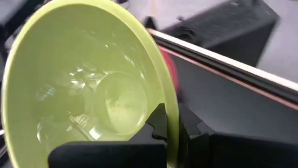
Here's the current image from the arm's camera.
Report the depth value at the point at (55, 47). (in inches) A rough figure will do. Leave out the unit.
6
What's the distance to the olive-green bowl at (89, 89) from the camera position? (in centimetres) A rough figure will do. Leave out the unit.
18
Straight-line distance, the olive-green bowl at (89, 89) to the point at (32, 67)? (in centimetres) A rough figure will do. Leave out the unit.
6
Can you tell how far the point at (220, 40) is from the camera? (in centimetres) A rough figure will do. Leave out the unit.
67
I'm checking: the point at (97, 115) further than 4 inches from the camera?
yes
